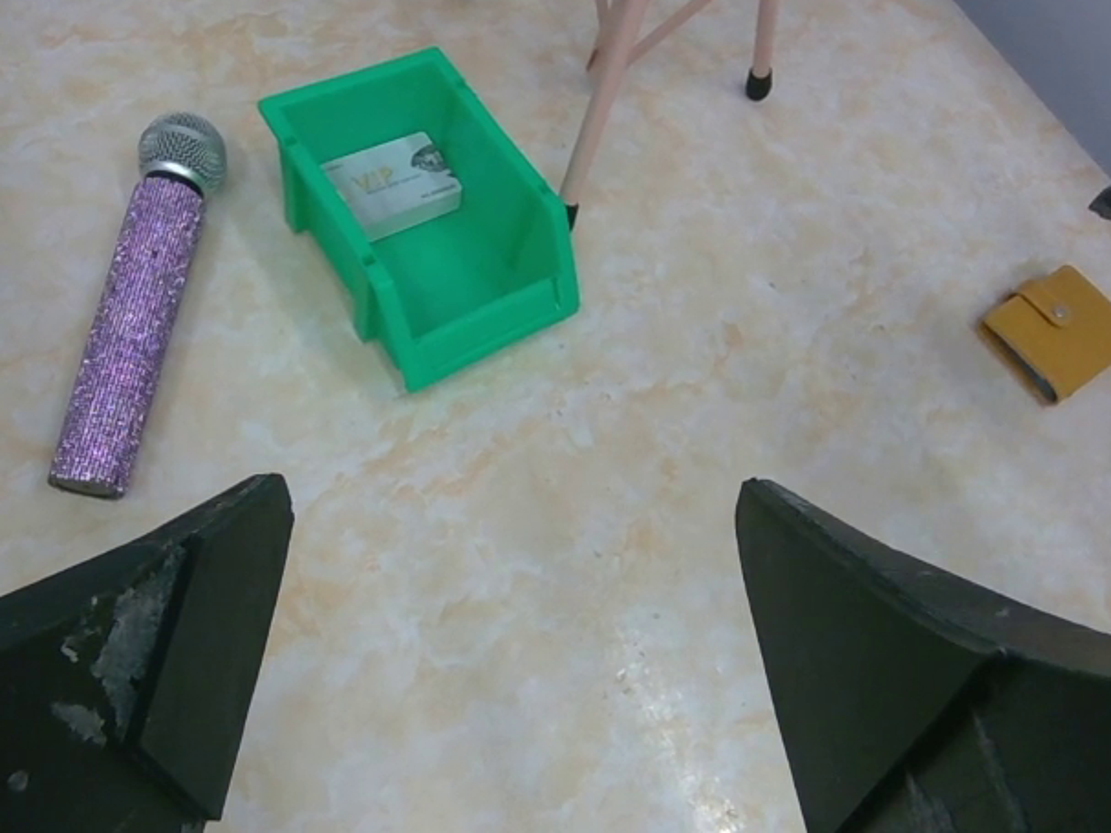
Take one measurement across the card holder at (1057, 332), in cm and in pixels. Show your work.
Actual span ~ 7.8 cm
Edge pixels: (1020, 288), (1096, 375)
Span in the image = sqrt((1096 - 1020)**2 + (375 - 288)**2) = 116 px
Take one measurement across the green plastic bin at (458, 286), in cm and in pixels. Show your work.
Actual span ~ 18.3 cm
Edge pixels: (355, 74), (494, 351)
Span in the image = sqrt((494 - 355)**2 + (351 - 74)**2) = 310 px
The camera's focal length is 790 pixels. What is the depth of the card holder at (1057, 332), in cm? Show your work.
Depth = focal length * actual span / span in the image = 790 * 7.8 / 116 = 53.1 cm
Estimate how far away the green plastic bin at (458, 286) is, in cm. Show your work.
Depth = focal length * actual span / span in the image = 790 * 18.3 / 310 = 46.6 cm
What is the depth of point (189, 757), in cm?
10.5
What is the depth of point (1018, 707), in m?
0.066
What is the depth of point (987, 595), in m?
0.090
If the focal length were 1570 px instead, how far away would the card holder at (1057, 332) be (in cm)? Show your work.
Depth = focal length * actual span / span in the image = 1570 * 7.8 / 116 = 105.6 cm
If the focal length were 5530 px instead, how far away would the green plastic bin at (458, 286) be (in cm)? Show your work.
Depth = focal length * actual span / span in the image = 5530 * 18.3 / 310 = 326.4 cm
